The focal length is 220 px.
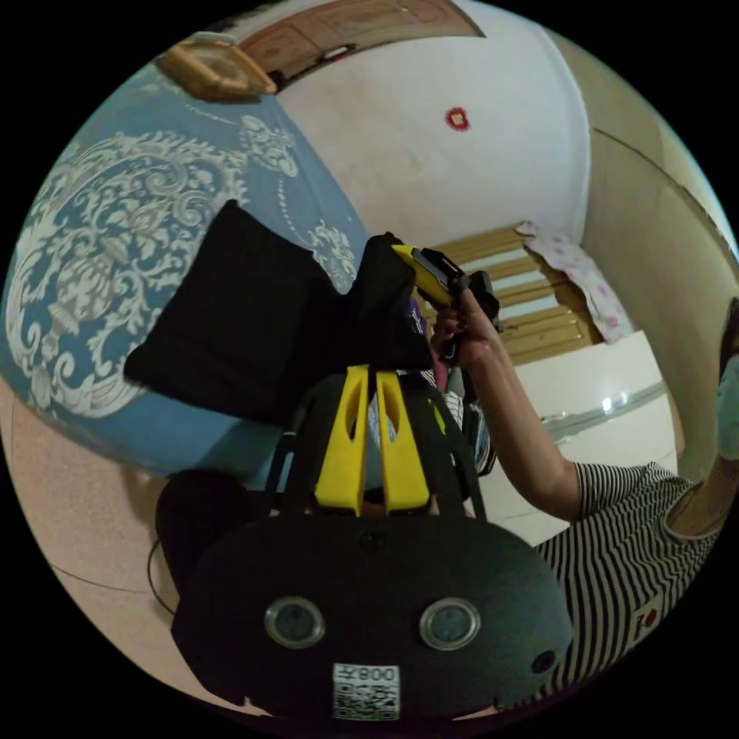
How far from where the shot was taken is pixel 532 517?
45.24 inches

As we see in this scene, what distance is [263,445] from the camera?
0.243 meters

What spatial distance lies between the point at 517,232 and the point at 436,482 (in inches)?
125.15

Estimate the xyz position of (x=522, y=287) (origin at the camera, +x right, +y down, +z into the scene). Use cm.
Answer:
(155.5, -92.6, 181.1)

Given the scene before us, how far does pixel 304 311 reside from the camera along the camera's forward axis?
1.136ft

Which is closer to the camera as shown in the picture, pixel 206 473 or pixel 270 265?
pixel 206 473

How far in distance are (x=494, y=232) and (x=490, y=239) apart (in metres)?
0.159

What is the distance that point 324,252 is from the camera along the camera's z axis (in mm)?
512

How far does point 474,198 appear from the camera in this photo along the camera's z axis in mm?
1785

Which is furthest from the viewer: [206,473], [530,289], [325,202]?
[530,289]

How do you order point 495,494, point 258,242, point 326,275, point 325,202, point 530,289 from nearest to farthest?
1. point 258,242
2. point 326,275
3. point 325,202
4. point 495,494
5. point 530,289

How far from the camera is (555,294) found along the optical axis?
5.323 ft

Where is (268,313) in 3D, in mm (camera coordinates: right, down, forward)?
(-144, -89, 277)

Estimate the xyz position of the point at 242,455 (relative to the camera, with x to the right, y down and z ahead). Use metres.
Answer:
(-0.148, 0.089, 0.215)

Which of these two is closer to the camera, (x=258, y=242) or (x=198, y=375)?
(x=198, y=375)

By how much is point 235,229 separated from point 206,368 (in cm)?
21.8

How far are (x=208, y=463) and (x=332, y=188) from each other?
2.930ft

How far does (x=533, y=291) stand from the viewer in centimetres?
174.2

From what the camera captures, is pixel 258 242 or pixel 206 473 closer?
pixel 206 473

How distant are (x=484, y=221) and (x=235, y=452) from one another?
311.4 centimetres

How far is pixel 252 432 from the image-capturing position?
9.18 inches

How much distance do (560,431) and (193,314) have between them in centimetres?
198.0

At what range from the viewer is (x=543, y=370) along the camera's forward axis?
1437mm
